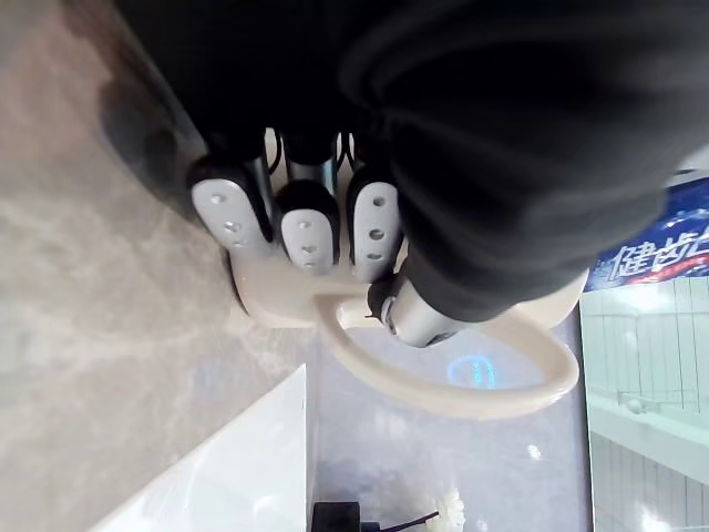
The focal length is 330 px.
Which is nearer to the camera, would you say: pixel (168, 467) or pixel (222, 311)? pixel (168, 467)
Range to pixel (421, 295)? roughly 0.094 meters
How far from the camera would you say pixel (338, 324) is? roughly 0.139 meters
Please tell me the depth of pixel (414, 387) as seen from the camera. roughly 0.116 meters
Compute the depth of pixel (177, 380) in camera coordinates. roughly 0.123 meters
what is distance between pixel (222, 311) and pixel (168, 467) roughly 0.060 meters
Measure the straight-line distance from pixel (338, 324) to pixel (414, 387). roughly 0.041 meters
